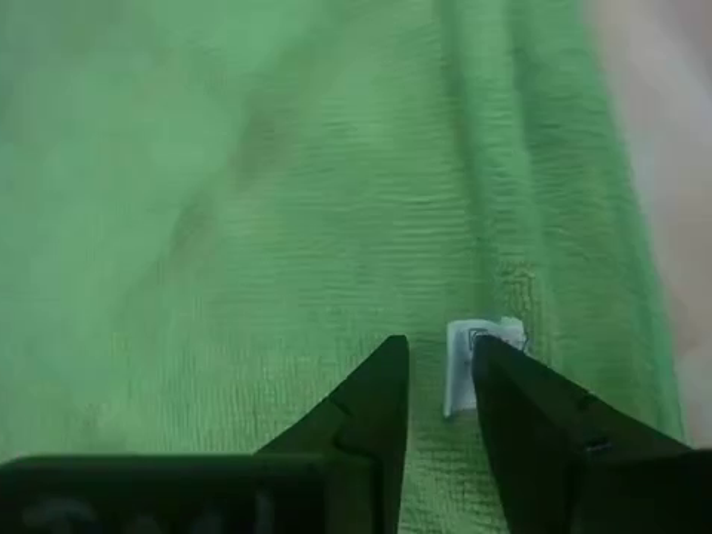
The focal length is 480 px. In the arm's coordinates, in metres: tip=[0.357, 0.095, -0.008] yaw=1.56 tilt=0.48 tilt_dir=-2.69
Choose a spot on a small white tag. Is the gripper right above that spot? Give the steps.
Small white tag: pixel (463, 328)
Where the gripper would land: (445, 347)
Gap right in the image ~ 0.005 m
Gap up in the image ~ 0.004 m
Image right, in the arm's axes = (cos(yaw), sin(yaw)) = (cos(1.56), sin(1.56)) = (0.011, 1.000)
Image up, in the arm's axes = (-sin(yaw), cos(yaw)) = (-1.000, 0.011)
Move = gap right * image right + gap up * image up = 0.005 * (0.011, 1.000) + 0.004 * (-1.000, 0.011) = (-0.004, 0.005) m
Target = tip + move = (0.357, 0.095) + (-0.004, 0.005) = (0.353, 0.100) m
Length of the move = sqrt((-0.004)**2 + 0.005**2) = 0.006 m
Lined up (within 0.02 m)? 0.006 < 0.02, so yes
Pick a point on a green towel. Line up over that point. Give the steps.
Green towel: pixel (246, 184)
Where the gripper would land: (445, 347)
Gap right in the image ~ -0.053 m
Gap up in the image ~ 0.042 m
Image right, in the arm's axes = (cos(yaw), sin(yaw)) = (cos(1.56), sin(1.56)) = (0.011, 1.000)
Image up, in the arm's axes = (-sin(yaw), cos(yaw)) = (-1.000, 0.011)
Move = gap right * image right + gap up * image up = -0.053 * (0.011, 1.000) + 0.042 * (-1.000, 0.011) = (-0.043, -0.053) m
Target = tip + move = (0.357, 0.095) + (-0.043, -0.053) = (0.314, 0.042) m
Length of the move = sqrt((-0.043)**2 + (-0.053)**2) = 0.068 m
Lined up to begin with (within 0.02 m)? 0.068 >= 0.02, so no
